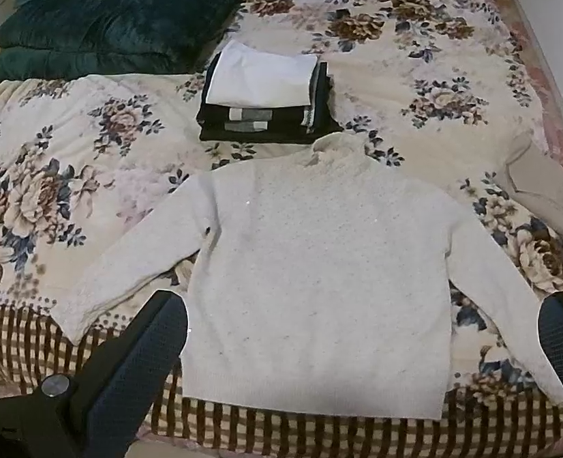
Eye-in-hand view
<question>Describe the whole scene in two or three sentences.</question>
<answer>A knitted long-sleeved sweater is spread out flat on a bed with a floral cover and a checked border. Behind it sit a small stack of folded clothes and a dark green bundle of fabric, and another piece of beige cloth is partly visible at the right. Dark gripper parts show at the lower left and right edges.</answer>
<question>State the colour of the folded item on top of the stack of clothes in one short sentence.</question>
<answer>It is white.</answer>
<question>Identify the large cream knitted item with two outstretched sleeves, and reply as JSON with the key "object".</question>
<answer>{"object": "sweater"}</answer>
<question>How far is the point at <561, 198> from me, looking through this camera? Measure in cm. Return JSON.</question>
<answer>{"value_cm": 77.7}</answer>
